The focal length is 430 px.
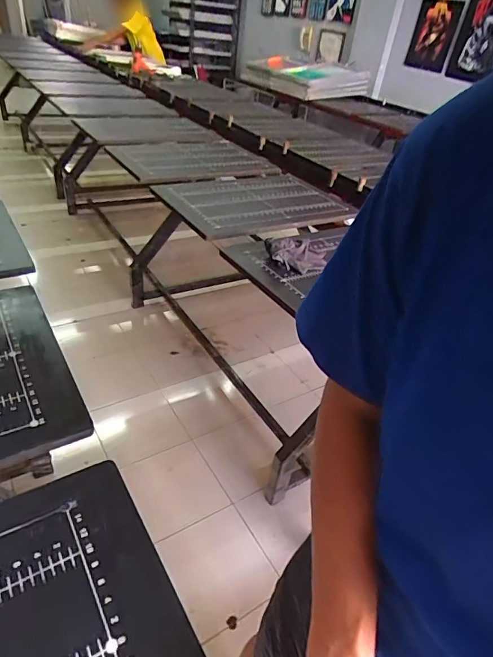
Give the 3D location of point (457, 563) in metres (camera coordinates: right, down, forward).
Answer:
(0.145, 0.162, 0.295)

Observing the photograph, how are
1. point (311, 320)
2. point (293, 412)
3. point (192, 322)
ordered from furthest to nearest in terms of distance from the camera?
point (192, 322) → point (293, 412) → point (311, 320)

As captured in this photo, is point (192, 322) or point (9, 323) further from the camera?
point (192, 322)

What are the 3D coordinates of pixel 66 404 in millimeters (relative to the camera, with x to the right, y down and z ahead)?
(-268, 113, 640)

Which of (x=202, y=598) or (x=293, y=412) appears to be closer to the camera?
(x=202, y=598)

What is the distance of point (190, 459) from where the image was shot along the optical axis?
1.660 metres

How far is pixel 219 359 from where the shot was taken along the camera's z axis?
206.3 centimetres

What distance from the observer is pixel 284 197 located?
1.587 metres

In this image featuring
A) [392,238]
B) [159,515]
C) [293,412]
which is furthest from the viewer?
[293,412]

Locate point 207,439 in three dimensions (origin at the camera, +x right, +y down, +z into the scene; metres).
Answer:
(-0.161, 0.461, 1.786)

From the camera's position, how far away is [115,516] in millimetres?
506

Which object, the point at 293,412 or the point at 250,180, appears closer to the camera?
the point at 250,180

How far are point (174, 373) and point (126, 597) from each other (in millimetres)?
1783

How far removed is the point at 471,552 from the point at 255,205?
1.318 metres

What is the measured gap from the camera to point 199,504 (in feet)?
4.918

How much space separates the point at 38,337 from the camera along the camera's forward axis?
2.516 feet

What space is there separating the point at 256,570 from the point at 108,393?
1.034 m

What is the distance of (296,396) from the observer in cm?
207.3

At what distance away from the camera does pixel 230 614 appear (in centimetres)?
123.2

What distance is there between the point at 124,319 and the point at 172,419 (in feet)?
2.676

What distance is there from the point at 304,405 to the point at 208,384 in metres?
0.478

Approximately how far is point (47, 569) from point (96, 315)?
2188 millimetres

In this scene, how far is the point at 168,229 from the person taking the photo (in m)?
2.374
